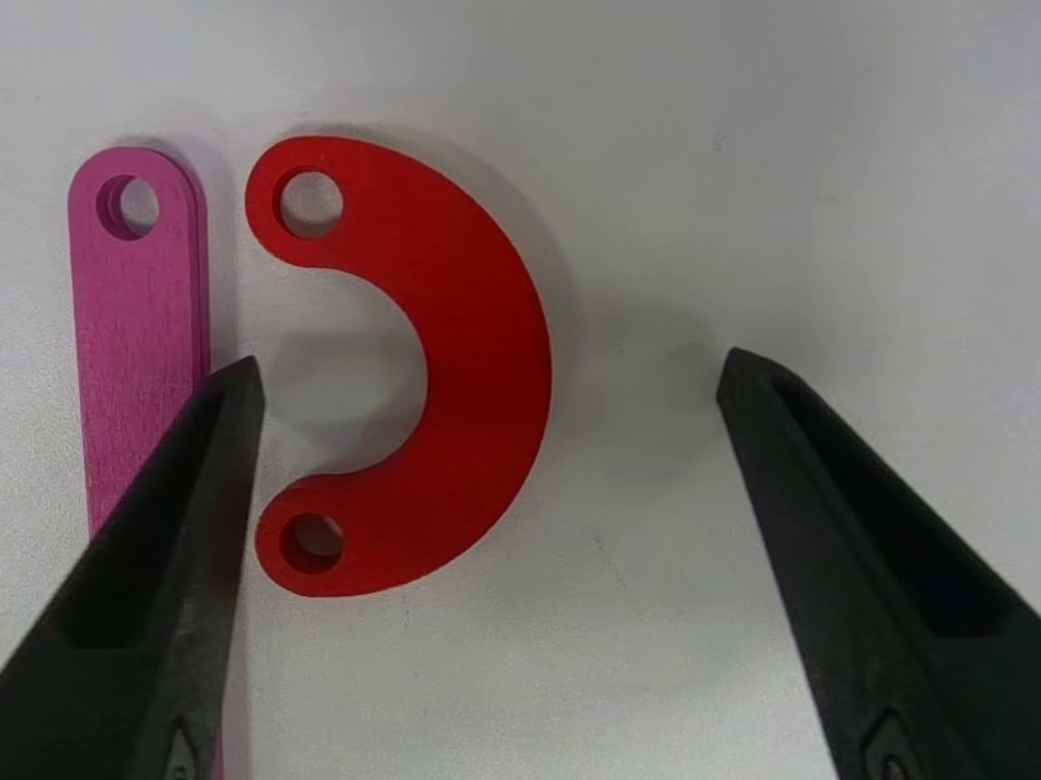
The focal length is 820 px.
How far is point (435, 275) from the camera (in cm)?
11.3
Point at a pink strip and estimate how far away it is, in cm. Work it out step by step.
Pixel: (139, 338)
Edges: (76, 342), (209, 336)
Apparent size = sqrt((209 - 76)**2 + (342 - 336)**2) = 133 px
True size ~ 1.9 cm
Distance from the camera = focal length * true size / apparent size = 820 * 1.9 / 133 = 11.7 cm
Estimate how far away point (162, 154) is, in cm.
11.6
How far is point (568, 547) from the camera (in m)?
0.127
